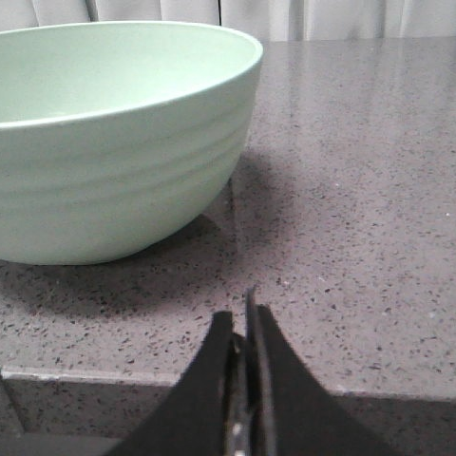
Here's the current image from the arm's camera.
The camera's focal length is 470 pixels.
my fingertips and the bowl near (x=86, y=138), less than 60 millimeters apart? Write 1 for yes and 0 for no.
0

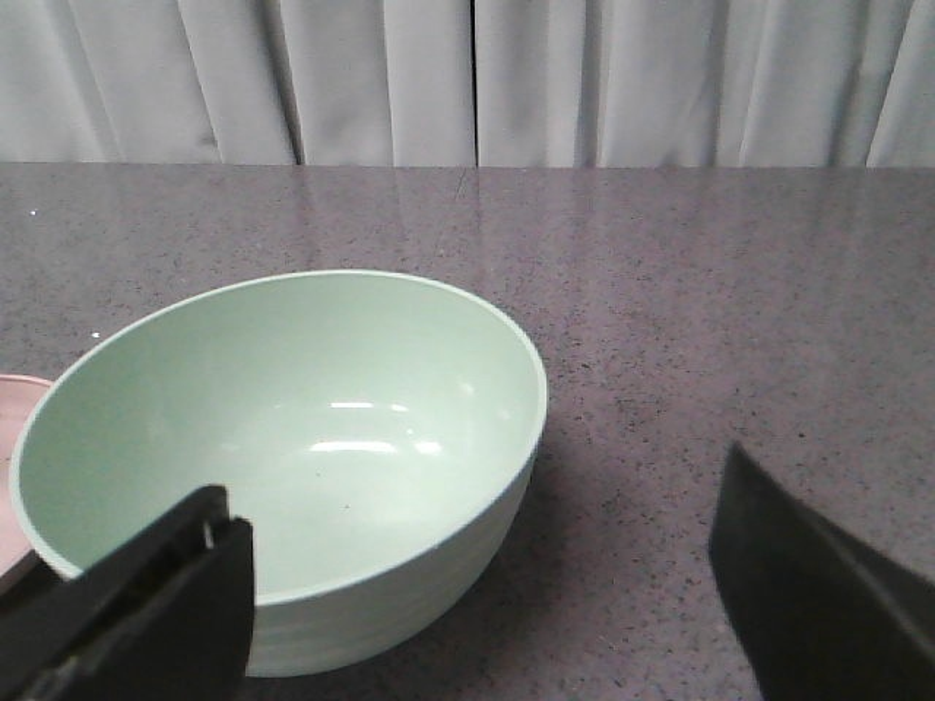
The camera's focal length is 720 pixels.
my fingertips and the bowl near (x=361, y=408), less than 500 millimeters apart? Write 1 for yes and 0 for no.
1

